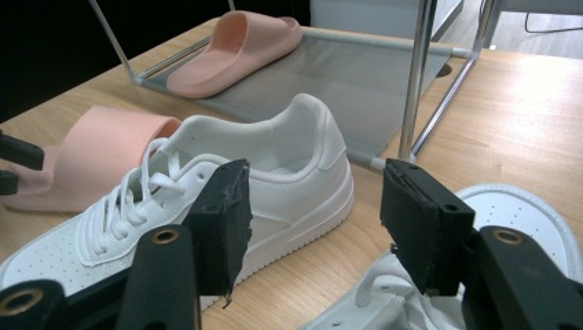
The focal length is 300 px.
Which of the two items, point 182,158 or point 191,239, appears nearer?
point 191,239

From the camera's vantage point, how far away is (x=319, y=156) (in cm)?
20.8

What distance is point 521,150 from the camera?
11.25 inches

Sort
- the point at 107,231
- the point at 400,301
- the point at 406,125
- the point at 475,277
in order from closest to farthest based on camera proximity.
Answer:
the point at 475,277 < the point at 400,301 < the point at 107,231 < the point at 406,125

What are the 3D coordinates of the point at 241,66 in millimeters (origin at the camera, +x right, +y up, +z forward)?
(-74, 146, 446)

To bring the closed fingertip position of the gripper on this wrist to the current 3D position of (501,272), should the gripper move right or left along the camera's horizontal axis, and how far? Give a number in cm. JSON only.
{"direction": "right", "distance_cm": 3.0}

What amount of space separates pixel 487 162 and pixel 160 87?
0.467 meters

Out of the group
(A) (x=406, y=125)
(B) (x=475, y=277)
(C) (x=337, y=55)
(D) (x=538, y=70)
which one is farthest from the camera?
(C) (x=337, y=55)

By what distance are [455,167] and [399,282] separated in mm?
204

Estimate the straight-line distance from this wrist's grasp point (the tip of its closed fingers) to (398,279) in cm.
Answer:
5.3

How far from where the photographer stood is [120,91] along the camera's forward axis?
20.12 inches

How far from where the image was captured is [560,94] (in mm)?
333

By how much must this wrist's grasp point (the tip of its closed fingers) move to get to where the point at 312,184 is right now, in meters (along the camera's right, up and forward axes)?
(0.006, -0.008, 0.096)

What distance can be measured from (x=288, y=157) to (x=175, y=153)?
9.7cm

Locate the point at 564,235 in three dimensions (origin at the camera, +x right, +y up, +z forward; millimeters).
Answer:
(153, -40, 166)

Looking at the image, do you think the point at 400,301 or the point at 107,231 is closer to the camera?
the point at 400,301

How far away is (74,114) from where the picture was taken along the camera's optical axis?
1.557 ft

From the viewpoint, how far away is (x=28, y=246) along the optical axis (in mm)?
214

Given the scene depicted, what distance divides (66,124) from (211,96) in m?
0.232

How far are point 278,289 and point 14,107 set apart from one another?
111.3 centimetres

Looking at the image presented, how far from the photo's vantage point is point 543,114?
0.315 meters

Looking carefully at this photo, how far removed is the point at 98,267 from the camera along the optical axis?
18.7cm

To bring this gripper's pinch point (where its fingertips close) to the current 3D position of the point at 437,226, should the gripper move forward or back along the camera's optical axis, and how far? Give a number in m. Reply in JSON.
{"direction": "back", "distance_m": 0.043}

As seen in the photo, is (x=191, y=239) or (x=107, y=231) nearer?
(x=191, y=239)

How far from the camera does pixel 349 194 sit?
248mm

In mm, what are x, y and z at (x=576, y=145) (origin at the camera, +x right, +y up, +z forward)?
(269, 18, 280)

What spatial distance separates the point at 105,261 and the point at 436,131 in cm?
32.1
